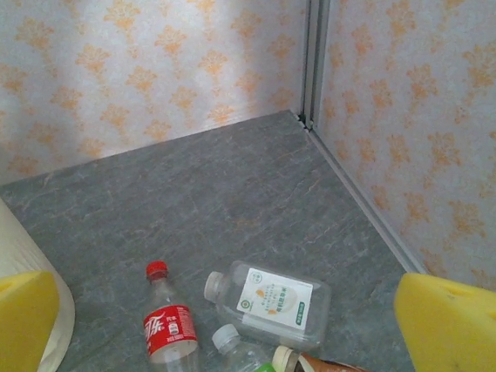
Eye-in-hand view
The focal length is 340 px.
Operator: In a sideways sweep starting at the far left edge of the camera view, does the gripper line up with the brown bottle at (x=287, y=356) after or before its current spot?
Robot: After.
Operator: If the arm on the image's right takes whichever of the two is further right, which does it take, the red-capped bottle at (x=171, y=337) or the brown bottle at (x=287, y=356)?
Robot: The brown bottle.
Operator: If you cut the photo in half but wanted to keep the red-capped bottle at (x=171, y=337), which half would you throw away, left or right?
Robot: Right.
